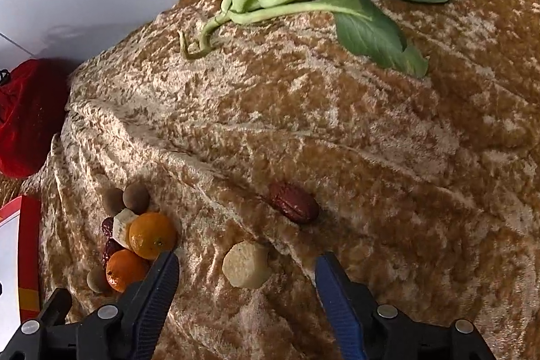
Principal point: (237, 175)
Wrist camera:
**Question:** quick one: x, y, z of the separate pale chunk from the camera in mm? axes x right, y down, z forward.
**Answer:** 1, 50, 150

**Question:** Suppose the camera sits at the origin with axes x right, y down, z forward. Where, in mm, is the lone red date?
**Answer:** 28, 16, 153

